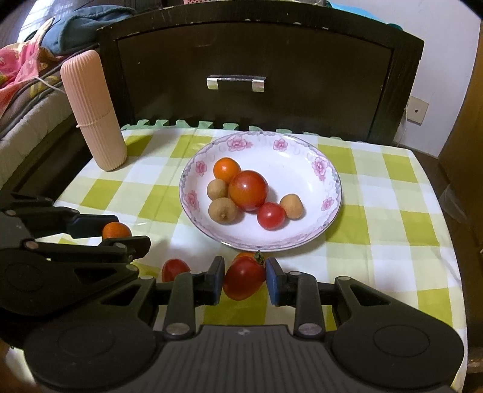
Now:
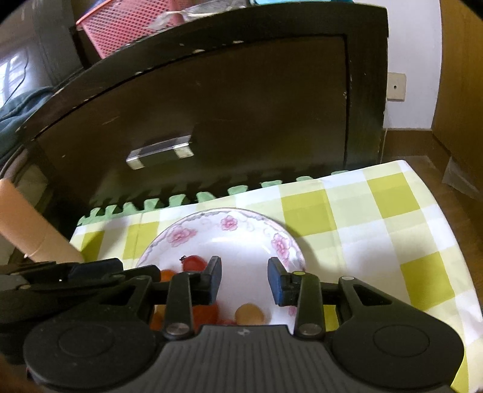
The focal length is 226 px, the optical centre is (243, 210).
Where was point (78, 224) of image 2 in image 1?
[123, 129]
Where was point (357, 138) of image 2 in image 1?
[381, 120]
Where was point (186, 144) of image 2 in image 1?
[262, 81]
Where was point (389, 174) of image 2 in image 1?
[398, 155]
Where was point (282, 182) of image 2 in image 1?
[319, 135]
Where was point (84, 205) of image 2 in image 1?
[133, 114]
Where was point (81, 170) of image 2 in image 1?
[150, 80]
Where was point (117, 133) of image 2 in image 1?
[205, 57]
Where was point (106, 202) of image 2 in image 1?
[155, 117]
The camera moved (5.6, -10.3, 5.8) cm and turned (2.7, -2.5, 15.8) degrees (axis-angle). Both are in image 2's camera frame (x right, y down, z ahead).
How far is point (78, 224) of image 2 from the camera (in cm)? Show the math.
Match in image 1: (123, 129)
Lens distortion: too large to triangulate
Depth ~ 34.9 cm
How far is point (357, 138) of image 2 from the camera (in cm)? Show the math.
Match in image 1: (381, 120)
Lens distortion: too large to triangulate
Depth ~ 23.7 cm
